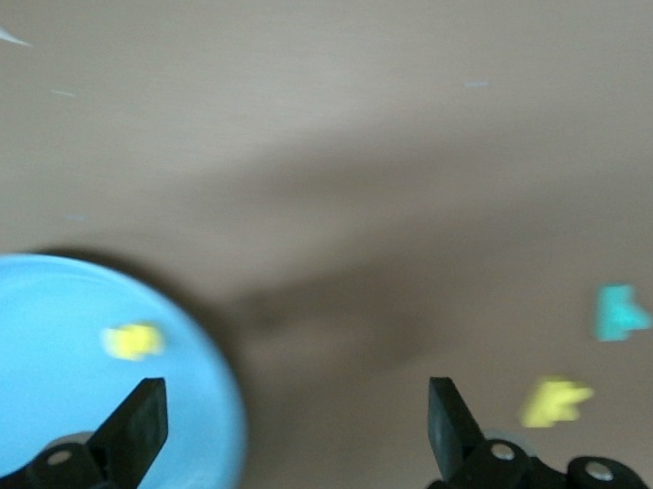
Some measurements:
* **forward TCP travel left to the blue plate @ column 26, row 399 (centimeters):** 8.7
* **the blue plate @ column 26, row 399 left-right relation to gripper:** left
